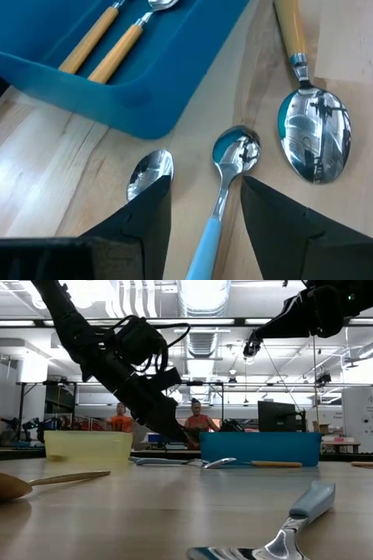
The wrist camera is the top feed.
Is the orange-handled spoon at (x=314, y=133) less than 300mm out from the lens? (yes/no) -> yes
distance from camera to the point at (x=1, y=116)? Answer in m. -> 0.226m
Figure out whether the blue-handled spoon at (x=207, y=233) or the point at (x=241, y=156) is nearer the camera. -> the blue-handled spoon at (x=207, y=233)
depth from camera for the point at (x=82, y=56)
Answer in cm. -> 23.6cm
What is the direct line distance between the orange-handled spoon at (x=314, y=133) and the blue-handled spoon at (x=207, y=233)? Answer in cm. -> 9.0cm
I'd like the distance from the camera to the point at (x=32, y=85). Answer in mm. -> 187mm
